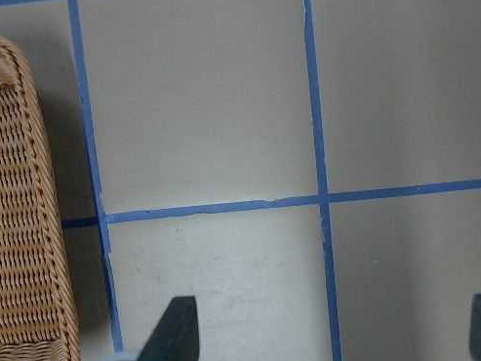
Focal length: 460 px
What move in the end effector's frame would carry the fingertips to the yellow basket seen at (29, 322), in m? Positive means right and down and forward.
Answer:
[-0.302, 0.156, 0.285]
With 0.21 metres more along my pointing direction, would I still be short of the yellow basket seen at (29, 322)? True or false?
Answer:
True.
